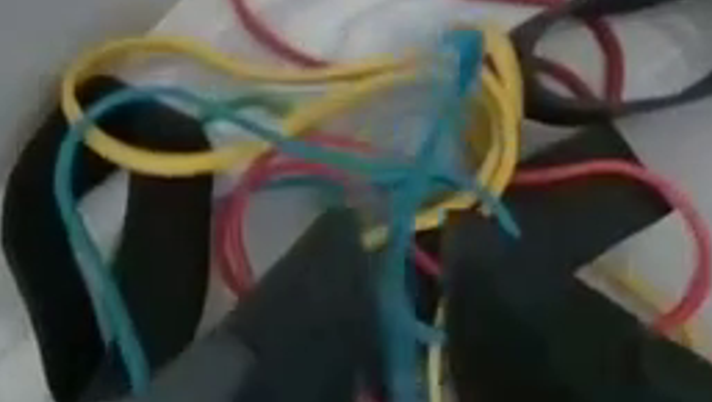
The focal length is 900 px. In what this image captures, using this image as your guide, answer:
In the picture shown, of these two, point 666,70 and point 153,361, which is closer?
point 153,361

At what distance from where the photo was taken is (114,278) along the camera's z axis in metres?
0.150

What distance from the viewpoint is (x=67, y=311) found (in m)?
0.148

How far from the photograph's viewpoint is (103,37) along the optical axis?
0.520 ft

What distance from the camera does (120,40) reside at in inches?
6.37

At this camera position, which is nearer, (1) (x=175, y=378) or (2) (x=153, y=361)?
(1) (x=175, y=378)

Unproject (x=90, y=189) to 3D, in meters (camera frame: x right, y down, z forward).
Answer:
(-0.048, -0.002, 0.158)

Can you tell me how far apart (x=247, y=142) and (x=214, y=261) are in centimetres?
2.2

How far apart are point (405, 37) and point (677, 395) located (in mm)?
115

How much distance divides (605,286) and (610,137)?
2.8cm

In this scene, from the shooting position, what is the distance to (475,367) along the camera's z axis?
0.302 ft

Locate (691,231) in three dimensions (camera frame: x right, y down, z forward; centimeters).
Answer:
(6.1, 0.5, 17.2)

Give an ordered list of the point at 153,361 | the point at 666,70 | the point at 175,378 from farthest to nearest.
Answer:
the point at 666,70 > the point at 153,361 > the point at 175,378

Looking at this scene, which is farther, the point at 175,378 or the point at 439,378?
the point at 439,378

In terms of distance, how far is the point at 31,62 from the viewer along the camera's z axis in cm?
14.2

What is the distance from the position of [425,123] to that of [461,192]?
0.019 meters

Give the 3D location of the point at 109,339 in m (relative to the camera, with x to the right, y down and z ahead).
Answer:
(-0.041, 0.023, 0.148)

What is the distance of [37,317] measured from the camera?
148mm

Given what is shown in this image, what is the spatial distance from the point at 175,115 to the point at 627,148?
79 mm

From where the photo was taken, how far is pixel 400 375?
6.24 inches

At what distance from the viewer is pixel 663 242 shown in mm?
172

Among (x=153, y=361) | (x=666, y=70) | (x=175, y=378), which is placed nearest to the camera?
(x=175, y=378)

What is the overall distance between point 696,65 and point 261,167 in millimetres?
85
